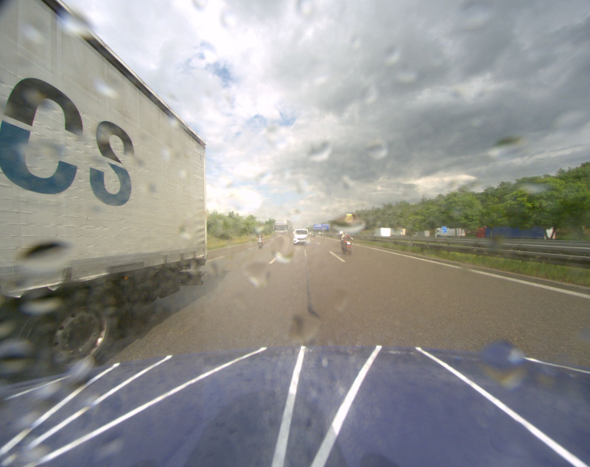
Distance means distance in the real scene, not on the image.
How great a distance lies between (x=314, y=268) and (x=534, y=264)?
7.42m

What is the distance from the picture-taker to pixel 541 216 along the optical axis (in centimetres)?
3233

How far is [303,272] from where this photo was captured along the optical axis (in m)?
9.07

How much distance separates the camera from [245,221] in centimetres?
6505

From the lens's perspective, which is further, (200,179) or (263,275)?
(263,275)

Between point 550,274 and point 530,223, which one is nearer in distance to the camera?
point 550,274

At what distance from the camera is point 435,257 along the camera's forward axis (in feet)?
39.3

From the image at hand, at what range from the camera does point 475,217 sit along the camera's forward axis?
4706 centimetres

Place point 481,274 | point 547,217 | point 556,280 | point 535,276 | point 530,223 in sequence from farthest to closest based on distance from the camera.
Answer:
point 530,223, point 547,217, point 481,274, point 535,276, point 556,280

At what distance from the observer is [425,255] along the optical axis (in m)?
12.5

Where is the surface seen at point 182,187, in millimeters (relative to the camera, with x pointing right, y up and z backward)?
(-2267, 925, -4608)

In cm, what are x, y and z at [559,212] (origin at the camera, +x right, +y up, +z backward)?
(4086, 319, -3300)

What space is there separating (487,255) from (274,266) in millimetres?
9005

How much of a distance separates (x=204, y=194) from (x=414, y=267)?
8801 millimetres

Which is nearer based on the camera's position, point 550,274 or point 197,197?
point 197,197

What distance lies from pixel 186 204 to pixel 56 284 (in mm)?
2709

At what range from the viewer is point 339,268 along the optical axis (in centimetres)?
969

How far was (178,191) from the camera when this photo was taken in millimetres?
4435

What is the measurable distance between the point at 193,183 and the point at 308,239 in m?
23.0

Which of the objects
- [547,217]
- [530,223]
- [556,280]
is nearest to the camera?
[556,280]

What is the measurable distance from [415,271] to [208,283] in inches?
303

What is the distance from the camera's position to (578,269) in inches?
220

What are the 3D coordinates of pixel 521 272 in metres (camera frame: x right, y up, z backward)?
(7.24, -1.23, -6.88)
